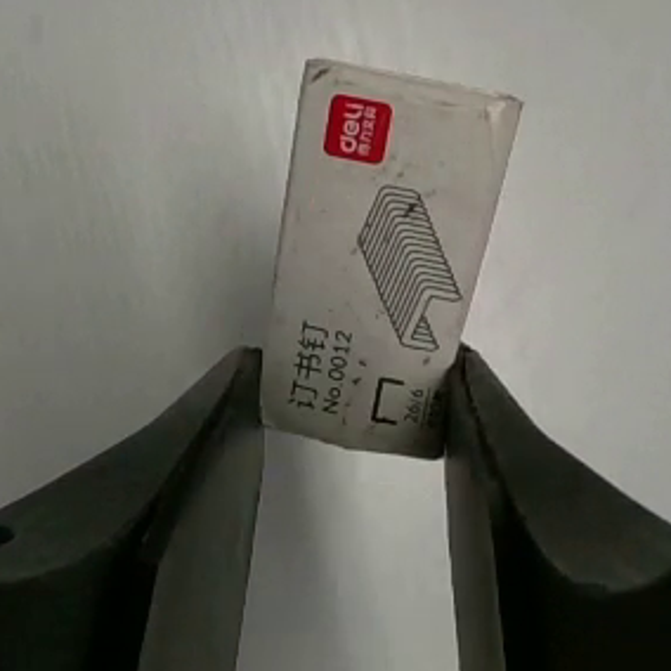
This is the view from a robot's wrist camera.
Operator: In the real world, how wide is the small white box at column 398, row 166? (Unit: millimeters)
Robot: Side to side, the width of the small white box at column 398, row 166 is about 28 millimeters.
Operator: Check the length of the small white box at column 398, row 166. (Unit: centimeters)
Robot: The maximum extent of the small white box at column 398, row 166 is roughly 5.3 centimeters.
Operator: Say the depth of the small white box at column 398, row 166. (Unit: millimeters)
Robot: The small white box at column 398, row 166 has a depth from the camera of 125 millimeters.
